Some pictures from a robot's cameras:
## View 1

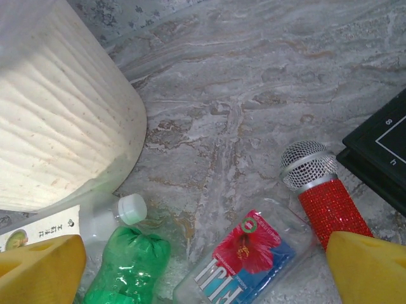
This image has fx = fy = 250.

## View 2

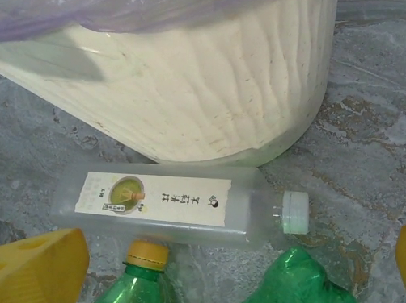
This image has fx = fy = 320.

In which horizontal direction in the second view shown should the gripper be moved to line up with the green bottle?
right
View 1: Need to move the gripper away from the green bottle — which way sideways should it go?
right
